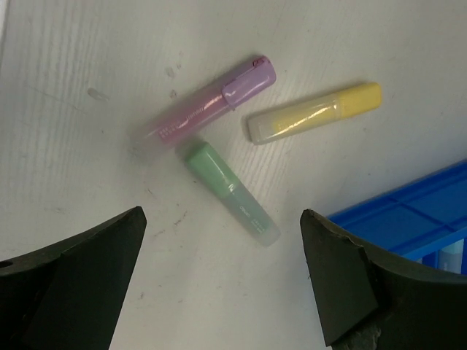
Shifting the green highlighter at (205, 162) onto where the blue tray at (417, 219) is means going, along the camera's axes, 0.186 metres to the right, 0.049 metres down and 0.034 metres forward.
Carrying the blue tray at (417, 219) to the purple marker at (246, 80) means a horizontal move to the left in the frame.
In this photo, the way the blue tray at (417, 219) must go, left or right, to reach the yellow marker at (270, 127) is left.
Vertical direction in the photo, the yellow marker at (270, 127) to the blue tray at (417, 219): down.
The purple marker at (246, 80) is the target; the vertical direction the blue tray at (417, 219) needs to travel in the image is up.
